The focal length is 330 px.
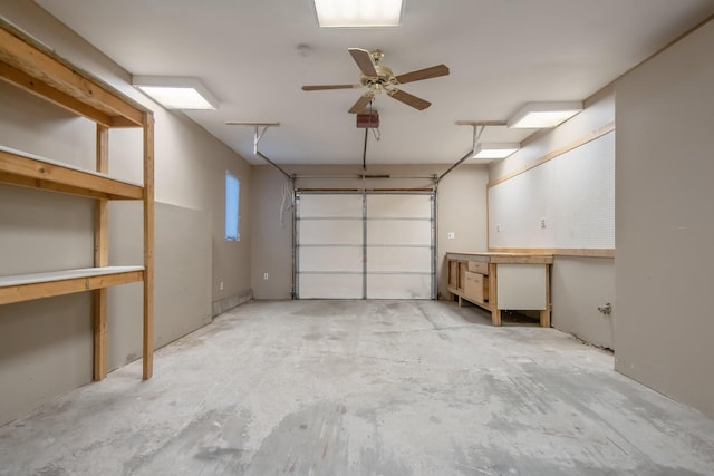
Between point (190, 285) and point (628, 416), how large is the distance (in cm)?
415

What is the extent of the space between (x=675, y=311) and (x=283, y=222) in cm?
586

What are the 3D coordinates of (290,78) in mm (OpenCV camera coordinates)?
(-625, -1502, 3150)

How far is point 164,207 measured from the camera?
11.5 ft

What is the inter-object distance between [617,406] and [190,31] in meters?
3.92

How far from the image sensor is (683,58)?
90.2 inches

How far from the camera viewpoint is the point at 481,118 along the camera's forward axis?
4.21 metres

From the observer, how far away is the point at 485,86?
10.9 ft

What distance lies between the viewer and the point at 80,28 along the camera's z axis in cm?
241

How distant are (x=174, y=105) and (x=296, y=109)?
4.22ft

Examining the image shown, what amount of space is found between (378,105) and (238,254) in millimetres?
3779

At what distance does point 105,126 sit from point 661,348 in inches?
177

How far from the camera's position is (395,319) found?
4.85 metres

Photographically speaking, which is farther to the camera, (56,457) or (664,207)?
(664,207)

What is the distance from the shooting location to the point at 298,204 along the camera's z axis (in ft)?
22.3

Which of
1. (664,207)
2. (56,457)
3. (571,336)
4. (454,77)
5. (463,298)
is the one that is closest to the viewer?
(56,457)

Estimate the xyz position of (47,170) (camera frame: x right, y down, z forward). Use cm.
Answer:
(-160, -35, 173)

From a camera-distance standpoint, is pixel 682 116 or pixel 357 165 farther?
pixel 357 165

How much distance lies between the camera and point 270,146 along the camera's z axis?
5.43 meters

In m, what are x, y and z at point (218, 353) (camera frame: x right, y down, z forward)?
(-1.34, 1.12, 3.23)

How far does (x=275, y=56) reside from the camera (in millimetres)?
2777

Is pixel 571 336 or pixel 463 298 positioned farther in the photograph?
pixel 463 298

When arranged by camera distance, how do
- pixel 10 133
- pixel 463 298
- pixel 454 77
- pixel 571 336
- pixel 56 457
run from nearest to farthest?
pixel 56 457
pixel 10 133
pixel 454 77
pixel 571 336
pixel 463 298
